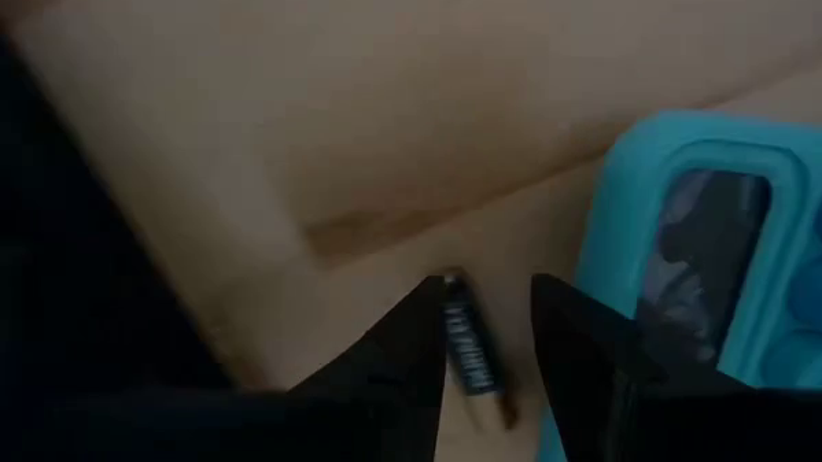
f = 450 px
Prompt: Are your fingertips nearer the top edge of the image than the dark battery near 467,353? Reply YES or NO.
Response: YES

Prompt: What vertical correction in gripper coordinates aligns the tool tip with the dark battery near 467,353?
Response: 27 mm down

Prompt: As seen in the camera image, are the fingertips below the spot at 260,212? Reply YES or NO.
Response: YES

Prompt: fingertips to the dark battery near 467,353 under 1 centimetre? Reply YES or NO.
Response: NO

